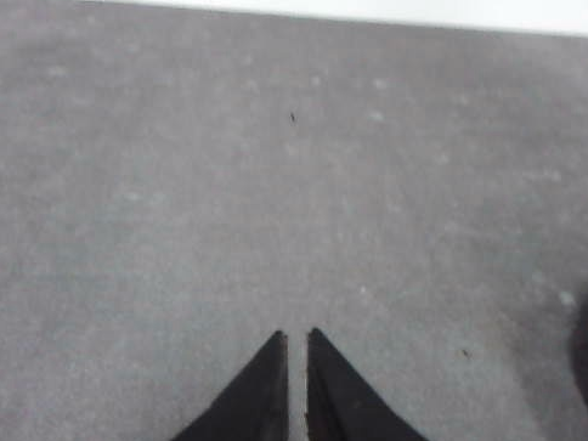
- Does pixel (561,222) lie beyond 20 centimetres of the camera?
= Yes
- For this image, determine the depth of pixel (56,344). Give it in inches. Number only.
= 10.3
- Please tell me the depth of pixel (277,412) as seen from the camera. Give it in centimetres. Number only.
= 10.0
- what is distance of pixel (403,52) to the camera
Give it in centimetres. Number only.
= 61.9
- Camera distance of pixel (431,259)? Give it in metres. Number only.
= 0.337
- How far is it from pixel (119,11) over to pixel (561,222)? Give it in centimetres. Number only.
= 52.5
